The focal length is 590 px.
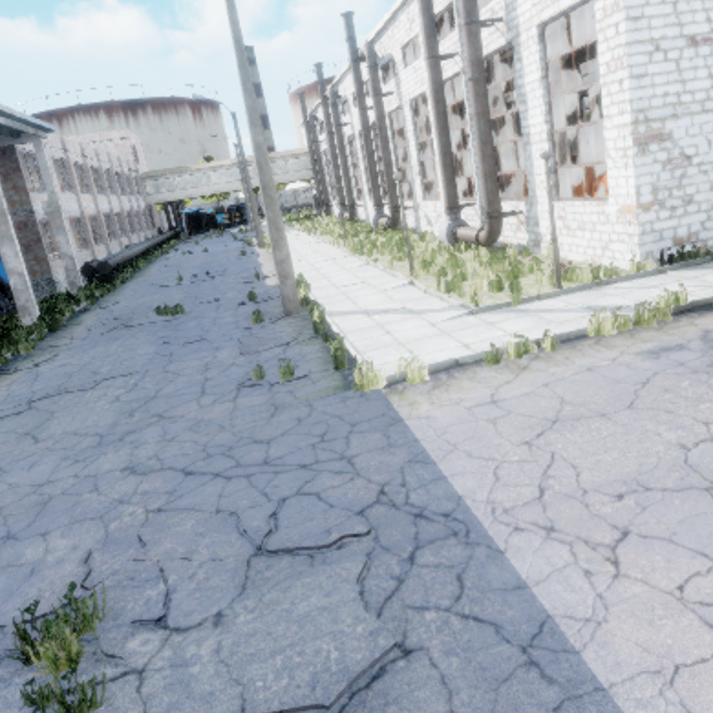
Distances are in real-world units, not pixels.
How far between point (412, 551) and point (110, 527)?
369cm

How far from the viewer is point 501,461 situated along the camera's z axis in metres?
6.83

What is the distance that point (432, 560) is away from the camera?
542 cm

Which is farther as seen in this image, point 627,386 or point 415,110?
point 415,110

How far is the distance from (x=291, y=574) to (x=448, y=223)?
19961mm

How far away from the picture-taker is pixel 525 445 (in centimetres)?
709

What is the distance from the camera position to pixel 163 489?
778 centimetres

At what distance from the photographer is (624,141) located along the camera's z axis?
45.2ft

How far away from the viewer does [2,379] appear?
15.4m

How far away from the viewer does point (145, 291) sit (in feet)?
90.6

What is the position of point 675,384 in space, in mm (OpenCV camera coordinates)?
(4408, 367, 7901)

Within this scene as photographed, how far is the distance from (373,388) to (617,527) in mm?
5051

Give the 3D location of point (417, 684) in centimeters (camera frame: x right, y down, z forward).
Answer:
(44, 224, 420)

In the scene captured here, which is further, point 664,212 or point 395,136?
point 395,136

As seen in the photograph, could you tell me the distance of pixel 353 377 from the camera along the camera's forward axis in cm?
1062

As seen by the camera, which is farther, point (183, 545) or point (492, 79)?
point (492, 79)

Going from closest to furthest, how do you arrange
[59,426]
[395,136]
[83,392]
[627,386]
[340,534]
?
[340,534], [627,386], [59,426], [83,392], [395,136]

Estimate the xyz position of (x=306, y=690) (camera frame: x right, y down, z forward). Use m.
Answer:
(-0.33, 2.27, 4.24)

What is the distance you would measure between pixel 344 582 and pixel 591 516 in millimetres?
2381

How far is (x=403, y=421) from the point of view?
27.6ft

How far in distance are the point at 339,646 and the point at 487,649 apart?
109 cm

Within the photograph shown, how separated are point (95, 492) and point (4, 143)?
26250mm

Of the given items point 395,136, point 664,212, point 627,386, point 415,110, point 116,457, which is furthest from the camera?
point 395,136
